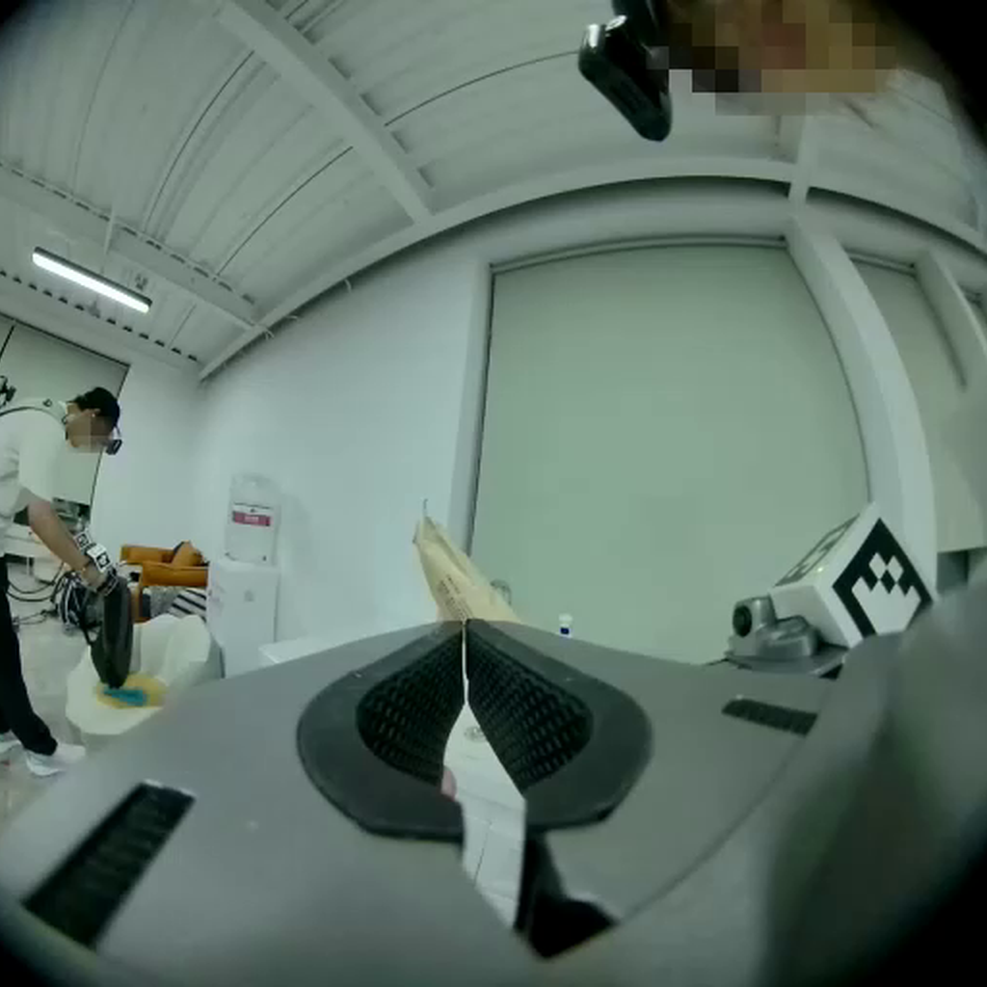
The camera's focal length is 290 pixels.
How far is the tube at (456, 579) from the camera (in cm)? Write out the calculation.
Real span: about 3.2 cm
Endpoints: (435, 599), (473, 564)
Apparent span = sqrt((473 - 435)^2 + (599 - 564)^2) = 52 px
Distance = focal length * real span / apparent span = 290 * 3.2 / 52 = 17.8 cm
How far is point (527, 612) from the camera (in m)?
0.956
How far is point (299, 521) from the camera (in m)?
1.392
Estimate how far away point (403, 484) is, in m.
1.127
